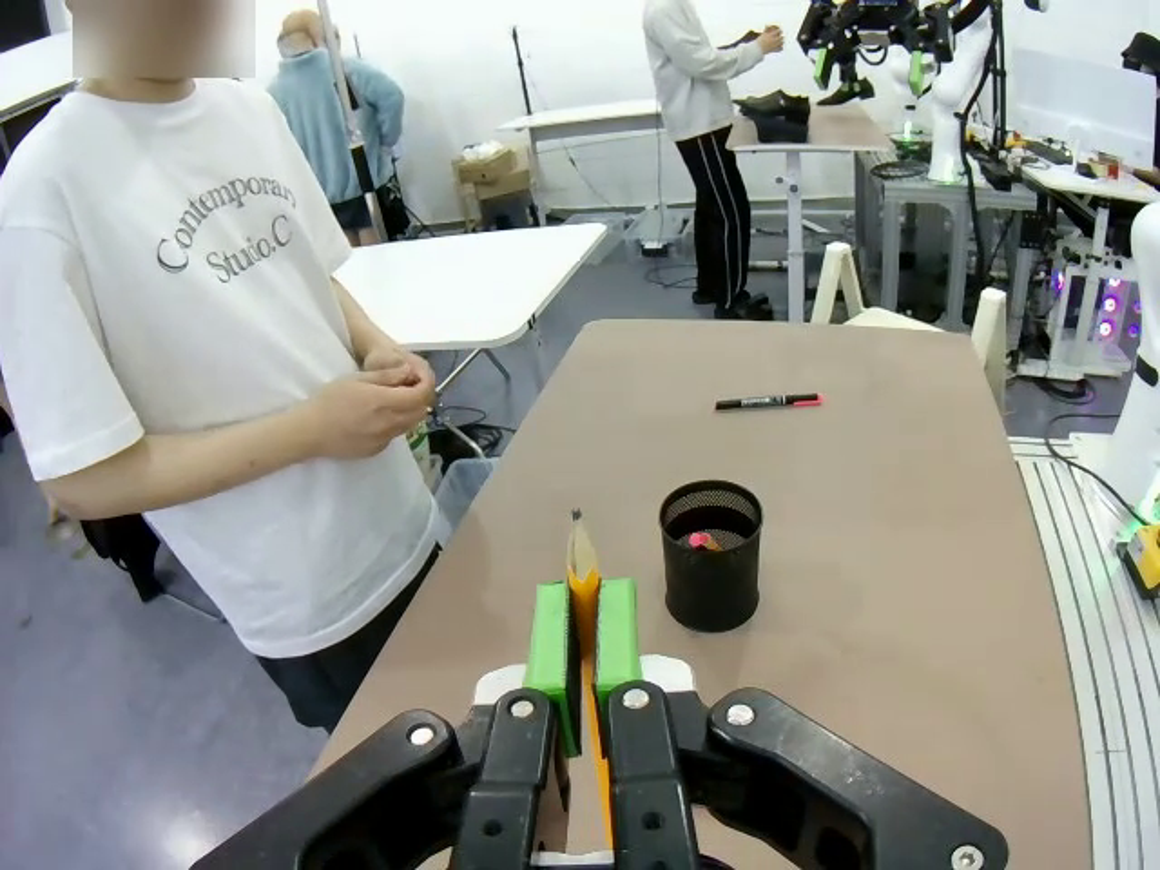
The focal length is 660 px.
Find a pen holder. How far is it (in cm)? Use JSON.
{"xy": [711, 584], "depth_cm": 50.0}
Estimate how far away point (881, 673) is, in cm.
47.3
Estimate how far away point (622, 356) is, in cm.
94.1
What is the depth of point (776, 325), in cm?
95.1
